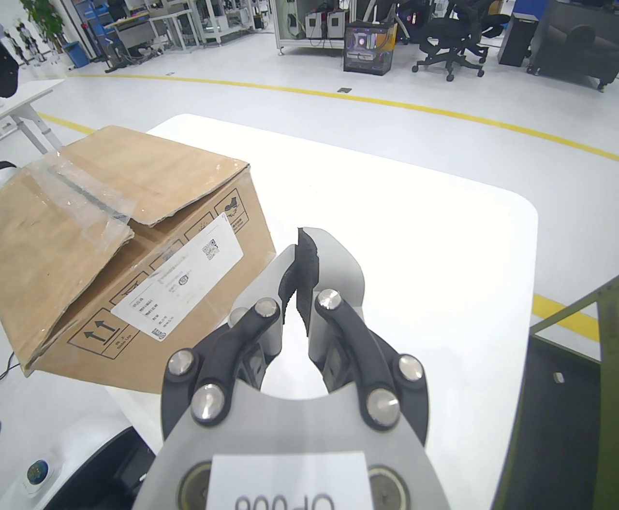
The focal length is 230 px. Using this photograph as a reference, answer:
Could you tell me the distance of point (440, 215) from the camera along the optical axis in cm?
37.8

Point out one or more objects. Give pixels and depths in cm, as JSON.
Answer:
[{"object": "white table", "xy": [435, 217], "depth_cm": 37.7}, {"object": "cardboard box", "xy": [121, 217], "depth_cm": 19.1}]

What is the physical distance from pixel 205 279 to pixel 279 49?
12.754 ft

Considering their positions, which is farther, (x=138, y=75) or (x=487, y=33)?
(x=138, y=75)

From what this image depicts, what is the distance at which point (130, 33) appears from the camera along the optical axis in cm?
366.7

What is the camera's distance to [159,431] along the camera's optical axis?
0.251 metres

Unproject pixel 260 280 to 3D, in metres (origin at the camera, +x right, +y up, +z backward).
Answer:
(-0.017, -0.014, -0.102)

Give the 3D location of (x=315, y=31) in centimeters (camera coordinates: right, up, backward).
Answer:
(19.5, 264.0, -262.6)

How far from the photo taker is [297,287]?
12.1 cm

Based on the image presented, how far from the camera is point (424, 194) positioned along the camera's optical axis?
410 mm

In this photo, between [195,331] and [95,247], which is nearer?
[95,247]

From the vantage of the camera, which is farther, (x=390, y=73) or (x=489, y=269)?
(x=390, y=73)

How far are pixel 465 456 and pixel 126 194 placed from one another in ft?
1.353

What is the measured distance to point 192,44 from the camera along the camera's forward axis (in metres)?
3.984

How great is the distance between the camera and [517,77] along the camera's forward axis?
2.006m

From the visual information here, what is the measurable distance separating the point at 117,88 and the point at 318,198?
14.256 feet

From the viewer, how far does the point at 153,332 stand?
0.733 feet

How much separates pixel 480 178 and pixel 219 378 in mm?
1663
